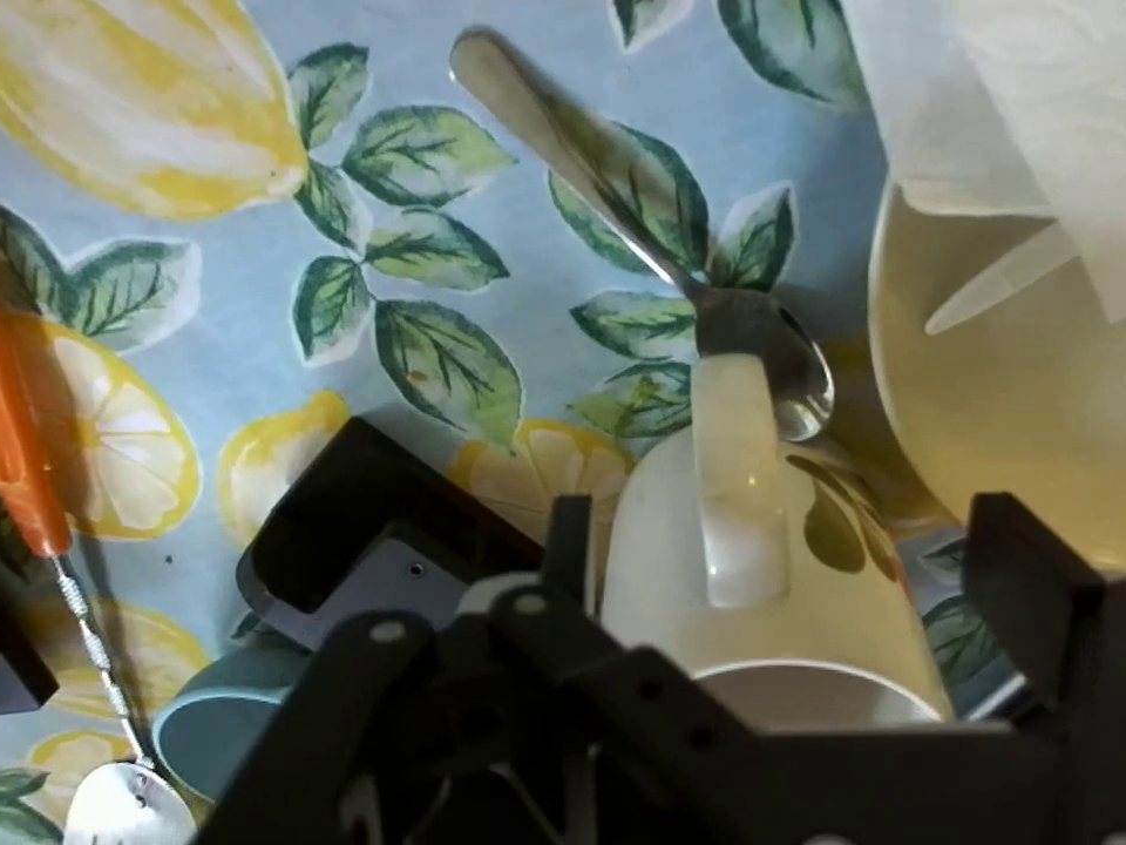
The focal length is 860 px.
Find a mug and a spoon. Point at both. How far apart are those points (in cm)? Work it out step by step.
Mug: pixel (754, 585), depth ≈ 17.3 cm
Spoon: pixel (744, 324), depth ≈ 22.4 cm
Gap across the image ≈ 5.9 cm
Depth gap = 22.4 - 17.3 = 5.1 cm
Distance = √(gap across the image² + depth gap²) = √(5.9² + 5.1²) = 7.8 cm
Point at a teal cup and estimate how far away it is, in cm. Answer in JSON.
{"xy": [217, 714], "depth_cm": 28.1}
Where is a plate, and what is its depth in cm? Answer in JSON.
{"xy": [1062, 409], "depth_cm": 23.4}
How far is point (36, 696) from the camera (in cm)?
30.0
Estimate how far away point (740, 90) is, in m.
0.204
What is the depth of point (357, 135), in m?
0.213
